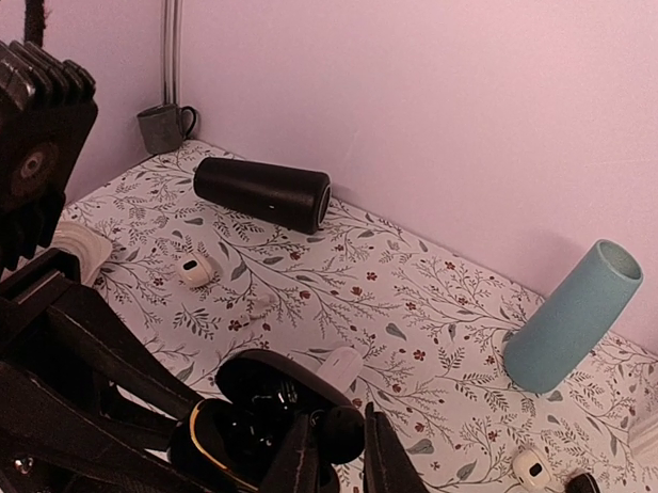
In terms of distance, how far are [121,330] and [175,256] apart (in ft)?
1.37

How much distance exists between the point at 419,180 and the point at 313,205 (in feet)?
0.61

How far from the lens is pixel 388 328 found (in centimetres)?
47.0

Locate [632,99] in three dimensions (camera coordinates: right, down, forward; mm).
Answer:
(404, -194, 337)

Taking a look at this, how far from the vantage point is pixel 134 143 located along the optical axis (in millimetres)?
691

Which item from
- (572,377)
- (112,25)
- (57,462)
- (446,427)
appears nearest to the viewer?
(57,462)

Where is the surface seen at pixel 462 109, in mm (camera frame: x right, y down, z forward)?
(192, -197, 475)

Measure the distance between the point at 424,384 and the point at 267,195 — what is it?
13.46 inches

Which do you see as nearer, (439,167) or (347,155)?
(439,167)

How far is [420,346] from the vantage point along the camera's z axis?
454mm

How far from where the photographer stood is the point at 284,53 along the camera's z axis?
55.3 centimetres

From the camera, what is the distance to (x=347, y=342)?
44.4 cm

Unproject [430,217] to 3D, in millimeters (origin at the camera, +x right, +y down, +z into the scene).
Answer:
(172, -49, 599)

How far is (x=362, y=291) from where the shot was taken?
0.51m

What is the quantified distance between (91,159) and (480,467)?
2.678 feet

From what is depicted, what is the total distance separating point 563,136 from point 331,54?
370 mm

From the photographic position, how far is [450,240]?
0.60m

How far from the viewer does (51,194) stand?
0.07 m

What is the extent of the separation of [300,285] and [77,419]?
1.405 ft

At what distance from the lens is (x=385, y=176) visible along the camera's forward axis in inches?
23.48

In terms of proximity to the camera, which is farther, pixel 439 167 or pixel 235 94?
pixel 235 94

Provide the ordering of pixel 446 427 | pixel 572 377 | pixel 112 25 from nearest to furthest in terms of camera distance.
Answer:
pixel 446 427
pixel 572 377
pixel 112 25

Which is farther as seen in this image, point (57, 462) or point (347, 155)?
point (347, 155)
